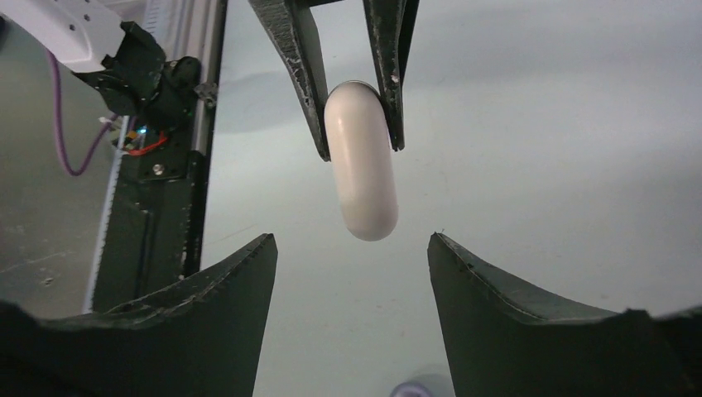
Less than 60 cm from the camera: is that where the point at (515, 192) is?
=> Yes
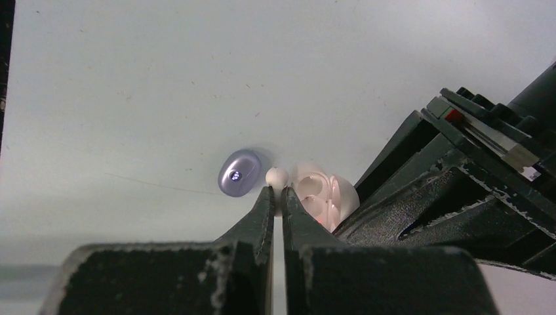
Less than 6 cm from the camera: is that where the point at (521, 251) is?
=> No
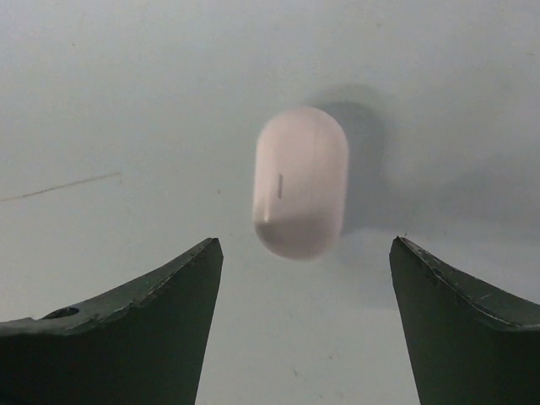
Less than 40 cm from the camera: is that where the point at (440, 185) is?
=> Yes
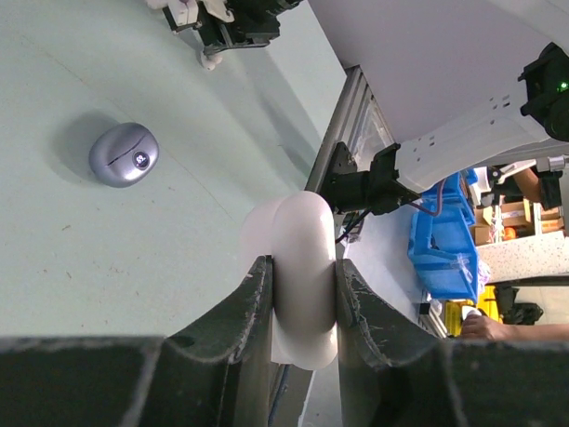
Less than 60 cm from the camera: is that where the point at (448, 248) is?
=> No
